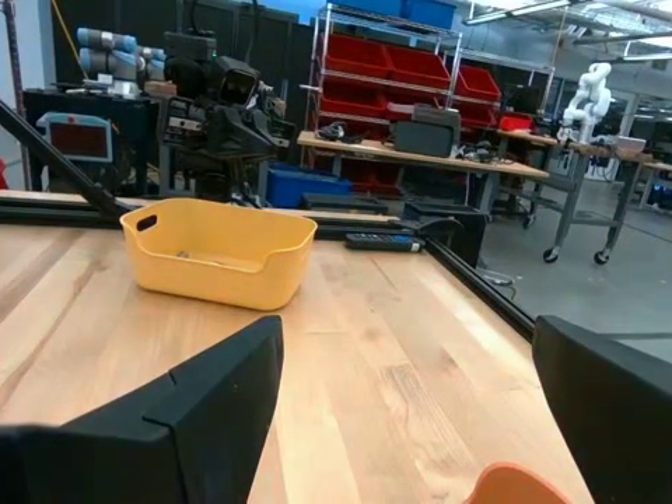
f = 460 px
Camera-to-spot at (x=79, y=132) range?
Estimated at 231.7 cm.
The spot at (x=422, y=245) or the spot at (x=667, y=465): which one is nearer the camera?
The spot at (x=667, y=465) is nearer.
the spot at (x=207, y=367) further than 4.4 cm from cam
yep
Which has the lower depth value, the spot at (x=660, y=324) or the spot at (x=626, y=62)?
The closer one is the spot at (x=660, y=324).
